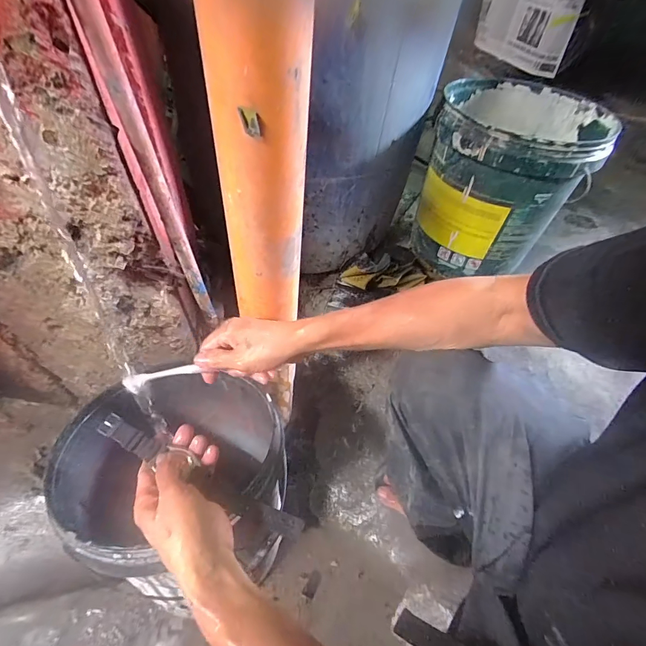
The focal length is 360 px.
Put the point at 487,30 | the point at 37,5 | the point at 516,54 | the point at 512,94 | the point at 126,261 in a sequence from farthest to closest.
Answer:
1. the point at 487,30
2. the point at 516,54
3. the point at 512,94
4. the point at 126,261
5. the point at 37,5

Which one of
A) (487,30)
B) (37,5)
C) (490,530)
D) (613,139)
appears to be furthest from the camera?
(487,30)

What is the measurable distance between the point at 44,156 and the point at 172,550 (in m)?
0.380

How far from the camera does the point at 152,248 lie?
1.594 ft

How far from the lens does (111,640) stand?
0.589 metres

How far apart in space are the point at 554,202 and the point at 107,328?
771 mm

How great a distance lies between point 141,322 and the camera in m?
0.557

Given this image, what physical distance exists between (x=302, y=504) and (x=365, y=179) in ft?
2.053

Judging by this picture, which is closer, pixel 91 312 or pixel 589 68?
pixel 91 312

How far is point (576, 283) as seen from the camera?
301 millimetres

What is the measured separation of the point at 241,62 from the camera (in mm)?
245

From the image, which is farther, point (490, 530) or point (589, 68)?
point (589, 68)

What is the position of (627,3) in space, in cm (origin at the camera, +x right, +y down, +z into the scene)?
(87.1, -91.4, 103.3)

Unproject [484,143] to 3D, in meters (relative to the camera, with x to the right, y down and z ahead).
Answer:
(0.259, -0.287, 0.577)

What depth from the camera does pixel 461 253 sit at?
75.0 centimetres

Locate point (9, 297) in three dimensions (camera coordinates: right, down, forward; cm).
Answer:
(-40.7, -3.3, 46.9)

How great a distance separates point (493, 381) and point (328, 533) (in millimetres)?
492

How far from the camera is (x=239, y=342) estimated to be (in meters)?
0.398

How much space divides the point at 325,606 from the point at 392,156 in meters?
0.797

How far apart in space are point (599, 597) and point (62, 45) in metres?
0.588

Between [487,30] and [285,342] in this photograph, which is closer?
[285,342]

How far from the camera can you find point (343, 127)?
0.546m

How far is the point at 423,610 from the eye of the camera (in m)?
0.627
